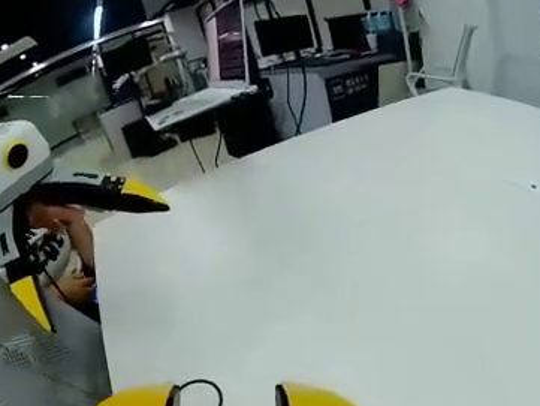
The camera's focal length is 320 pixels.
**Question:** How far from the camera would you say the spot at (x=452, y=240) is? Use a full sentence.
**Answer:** The spot at (x=452, y=240) appears at a camera distance of 315 mm.

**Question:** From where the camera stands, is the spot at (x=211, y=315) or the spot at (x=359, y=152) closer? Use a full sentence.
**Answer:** Between the spot at (x=211, y=315) and the spot at (x=359, y=152), the one closer to the camera is the spot at (x=211, y=315).

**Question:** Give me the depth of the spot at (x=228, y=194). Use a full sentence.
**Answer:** The spot at (x=228, y=194) is at a depth of 521 mm.

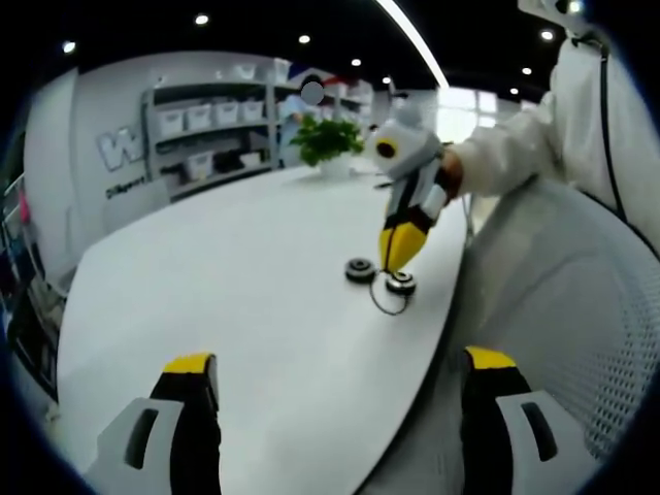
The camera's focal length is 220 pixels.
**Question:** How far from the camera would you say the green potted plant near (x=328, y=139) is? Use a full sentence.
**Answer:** The green potted plant near (x=328, y=139) appears at a camera distance of 849 mm.

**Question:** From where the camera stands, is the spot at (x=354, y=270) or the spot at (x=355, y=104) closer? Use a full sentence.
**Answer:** Between the spot at (x=354, y=270) and the spot at (x=355, y=104), the one closer to the camera is the spot at (x=354, y=270).

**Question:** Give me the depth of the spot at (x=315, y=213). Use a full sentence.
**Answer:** The spot at (x=315, y=213) is at a depth of 559 mm.

